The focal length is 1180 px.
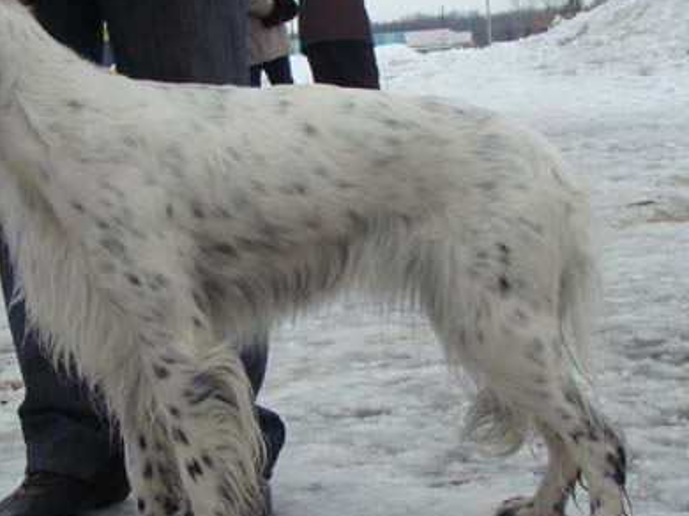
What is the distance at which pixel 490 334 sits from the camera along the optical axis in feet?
9.43

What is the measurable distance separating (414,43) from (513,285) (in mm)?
68690

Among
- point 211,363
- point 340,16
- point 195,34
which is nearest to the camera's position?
point 211,363

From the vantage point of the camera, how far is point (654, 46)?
1962 centimetres

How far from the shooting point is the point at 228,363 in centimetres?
284

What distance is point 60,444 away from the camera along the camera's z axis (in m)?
3.37

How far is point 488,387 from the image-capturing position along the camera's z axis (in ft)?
10.2

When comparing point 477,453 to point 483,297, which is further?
point 477,453

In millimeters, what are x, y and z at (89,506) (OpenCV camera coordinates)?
(-741, 721, 3396)

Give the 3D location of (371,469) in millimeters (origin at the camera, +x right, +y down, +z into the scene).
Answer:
(81, 629, 3531)

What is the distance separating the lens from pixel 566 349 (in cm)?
298

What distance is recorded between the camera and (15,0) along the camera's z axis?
2.95 meters

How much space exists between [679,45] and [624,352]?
1589cm

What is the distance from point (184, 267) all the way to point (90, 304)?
0.88ft

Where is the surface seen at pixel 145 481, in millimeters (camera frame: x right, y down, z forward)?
(-518, 583, 3058)

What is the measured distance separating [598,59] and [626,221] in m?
13.3

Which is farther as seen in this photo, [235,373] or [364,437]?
[364,437]

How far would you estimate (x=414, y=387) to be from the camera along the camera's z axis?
429 cm

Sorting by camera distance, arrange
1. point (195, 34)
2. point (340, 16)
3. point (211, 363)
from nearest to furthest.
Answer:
point (211, 363)
point (195, 34)
point (340, 16)

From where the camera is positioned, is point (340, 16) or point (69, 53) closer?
point (69, 53)

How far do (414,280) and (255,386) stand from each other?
0.82 metres

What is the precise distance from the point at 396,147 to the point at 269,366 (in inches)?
78.4

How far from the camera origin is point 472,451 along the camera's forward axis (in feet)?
12.0
